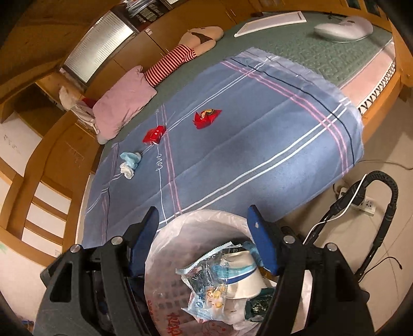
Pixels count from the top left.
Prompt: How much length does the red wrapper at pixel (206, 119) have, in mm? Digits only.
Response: 64

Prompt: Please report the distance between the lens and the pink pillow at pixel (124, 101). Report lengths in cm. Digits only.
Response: 89.8

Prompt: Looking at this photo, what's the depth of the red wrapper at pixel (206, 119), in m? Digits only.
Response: 0.373

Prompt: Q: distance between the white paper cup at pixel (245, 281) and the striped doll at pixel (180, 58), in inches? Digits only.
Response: 47.9

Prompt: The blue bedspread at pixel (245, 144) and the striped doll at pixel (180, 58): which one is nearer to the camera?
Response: blue bedspread

